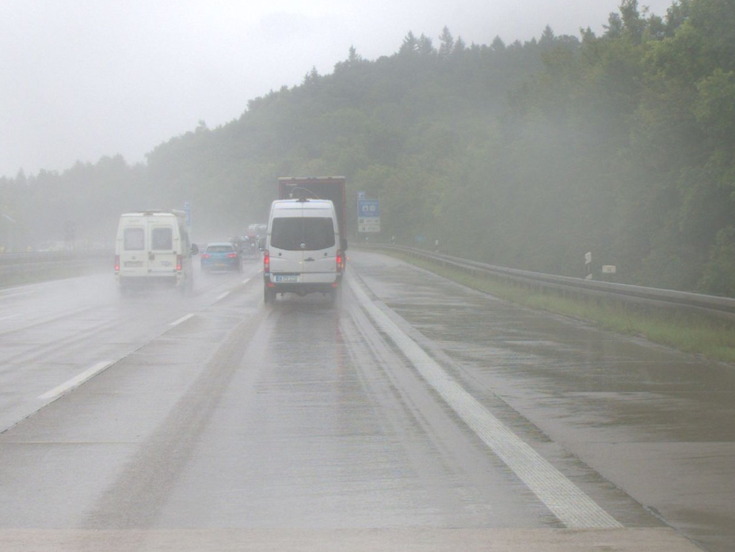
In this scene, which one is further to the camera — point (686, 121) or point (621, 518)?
point (686, 121)

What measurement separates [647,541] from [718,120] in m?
34.9

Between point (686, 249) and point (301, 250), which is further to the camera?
point (686, 249)

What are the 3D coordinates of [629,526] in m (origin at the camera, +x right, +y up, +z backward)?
(1.39, -1.32, -10.54)

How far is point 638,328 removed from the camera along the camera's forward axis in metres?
32.5

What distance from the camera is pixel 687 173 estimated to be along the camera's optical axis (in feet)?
177

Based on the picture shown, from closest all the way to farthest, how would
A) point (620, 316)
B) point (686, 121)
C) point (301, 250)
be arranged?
point (620, 316) → point (301, 250) → point (686, 121)

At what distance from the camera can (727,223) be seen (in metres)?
51.5

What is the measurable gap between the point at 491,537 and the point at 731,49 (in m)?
36.3

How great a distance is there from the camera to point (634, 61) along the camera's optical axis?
6390 cm

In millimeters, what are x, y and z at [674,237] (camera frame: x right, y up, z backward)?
(8380, 1053, -54033)

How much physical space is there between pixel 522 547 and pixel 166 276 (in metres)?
46.4

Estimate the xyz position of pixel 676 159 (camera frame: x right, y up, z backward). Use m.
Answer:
(8.29, 3.10, -53.24)

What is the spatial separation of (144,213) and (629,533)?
45.7m

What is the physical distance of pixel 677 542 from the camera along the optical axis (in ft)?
32.6

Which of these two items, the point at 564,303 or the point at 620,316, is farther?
the point at 564,303

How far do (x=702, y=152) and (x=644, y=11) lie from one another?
28.5 meters

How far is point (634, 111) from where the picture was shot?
63.6 metres

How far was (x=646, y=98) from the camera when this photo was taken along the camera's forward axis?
63.3 metres

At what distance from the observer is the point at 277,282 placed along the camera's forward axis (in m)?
48.0

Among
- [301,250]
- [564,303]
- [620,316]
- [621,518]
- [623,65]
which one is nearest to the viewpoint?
[621,518]

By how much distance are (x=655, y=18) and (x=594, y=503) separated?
6805 centimetres

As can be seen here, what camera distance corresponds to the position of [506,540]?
32.7ft
